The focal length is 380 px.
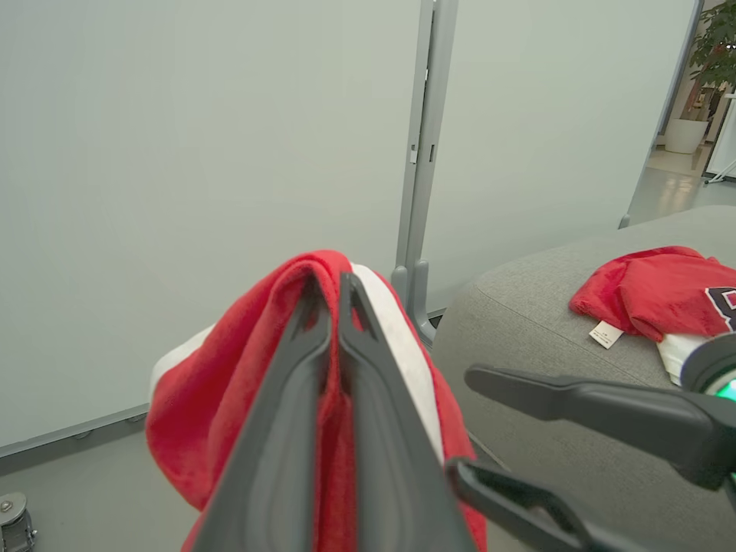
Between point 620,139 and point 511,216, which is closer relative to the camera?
point 511,216

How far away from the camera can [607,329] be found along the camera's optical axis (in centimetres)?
47.4

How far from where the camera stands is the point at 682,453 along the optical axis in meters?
0.123

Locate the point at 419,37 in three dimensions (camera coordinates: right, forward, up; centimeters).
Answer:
(9.1, 65.0, 41.5)

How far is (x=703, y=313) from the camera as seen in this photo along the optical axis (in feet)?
1.408

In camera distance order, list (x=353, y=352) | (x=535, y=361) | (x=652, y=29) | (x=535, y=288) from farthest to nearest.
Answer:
(x=652, y=29) → (x=535, y=288) → (x=535, y=361) → (x=353, y=352)

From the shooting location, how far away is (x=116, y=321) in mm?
538

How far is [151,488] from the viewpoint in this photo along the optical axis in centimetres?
56.9

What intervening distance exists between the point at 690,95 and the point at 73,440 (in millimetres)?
5111

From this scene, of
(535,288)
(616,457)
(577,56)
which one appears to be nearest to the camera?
(616,457)

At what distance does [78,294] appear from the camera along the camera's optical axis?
19.38 inches

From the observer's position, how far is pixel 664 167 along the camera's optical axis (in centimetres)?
390.6

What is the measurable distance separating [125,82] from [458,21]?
1.888 ft

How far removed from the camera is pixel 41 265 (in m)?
0.450

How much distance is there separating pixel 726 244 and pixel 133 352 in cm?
114.3

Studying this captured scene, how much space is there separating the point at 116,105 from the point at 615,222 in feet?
4.856

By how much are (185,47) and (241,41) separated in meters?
0.076

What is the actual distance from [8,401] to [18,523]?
6.61 inches

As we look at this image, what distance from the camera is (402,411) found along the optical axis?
2.59 inches

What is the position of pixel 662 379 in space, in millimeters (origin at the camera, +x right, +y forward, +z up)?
(306, 421, -108)

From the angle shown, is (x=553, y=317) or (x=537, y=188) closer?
(x=553, y=317)

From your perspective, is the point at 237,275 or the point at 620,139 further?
the point at 620,139

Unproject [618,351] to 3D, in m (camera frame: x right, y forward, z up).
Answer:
(0.282, 0.457, -0.085)
